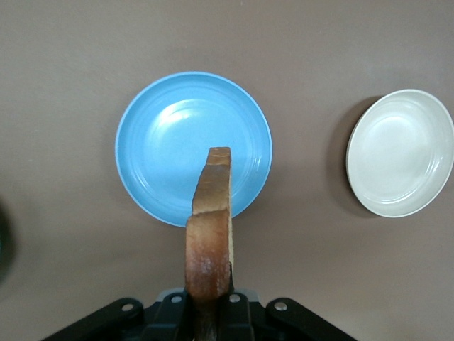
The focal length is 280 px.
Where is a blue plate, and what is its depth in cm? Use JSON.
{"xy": [189, 113], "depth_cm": 36.5}
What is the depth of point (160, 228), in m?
0.388
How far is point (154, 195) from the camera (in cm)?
36.7
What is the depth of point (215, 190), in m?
0.140
